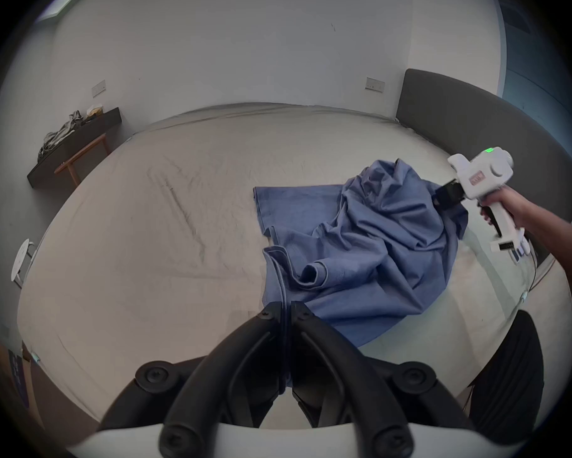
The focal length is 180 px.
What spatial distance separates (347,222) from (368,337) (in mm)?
165

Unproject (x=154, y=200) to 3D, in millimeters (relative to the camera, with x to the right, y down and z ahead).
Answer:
(-294, -62, 325)

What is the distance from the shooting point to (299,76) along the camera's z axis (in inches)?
36.39

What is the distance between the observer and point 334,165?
442 mm

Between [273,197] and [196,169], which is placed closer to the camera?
[273,197]

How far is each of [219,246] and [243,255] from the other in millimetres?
41

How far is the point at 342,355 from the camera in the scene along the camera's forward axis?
57mm

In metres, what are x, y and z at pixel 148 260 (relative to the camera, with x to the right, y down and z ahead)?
(-0.219, 0.051, 0.228)

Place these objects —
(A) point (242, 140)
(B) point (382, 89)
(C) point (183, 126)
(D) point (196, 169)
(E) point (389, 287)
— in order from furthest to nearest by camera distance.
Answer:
(B) point (382, 89) > (C) point (183, 126) > (A) point (242, 140) > (D) point (196, 169) > (E) point (389, 287)

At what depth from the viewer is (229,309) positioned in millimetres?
195

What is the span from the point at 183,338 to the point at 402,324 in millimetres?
278

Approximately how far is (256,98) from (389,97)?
1.078m

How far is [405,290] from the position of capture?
17.5 centimetres

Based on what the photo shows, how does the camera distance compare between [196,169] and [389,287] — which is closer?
[389,287]

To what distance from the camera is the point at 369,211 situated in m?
0.266

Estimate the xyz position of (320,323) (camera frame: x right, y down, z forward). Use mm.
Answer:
(17, 47, 80)

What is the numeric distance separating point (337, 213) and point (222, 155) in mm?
370

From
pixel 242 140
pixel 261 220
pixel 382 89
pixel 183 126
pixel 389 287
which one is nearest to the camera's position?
pixel 389 287

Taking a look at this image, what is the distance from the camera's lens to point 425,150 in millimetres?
683

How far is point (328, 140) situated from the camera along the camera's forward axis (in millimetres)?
574

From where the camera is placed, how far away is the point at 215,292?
208 mm

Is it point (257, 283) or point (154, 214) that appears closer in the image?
point (257, 283)

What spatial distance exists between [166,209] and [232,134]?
16.66 inches
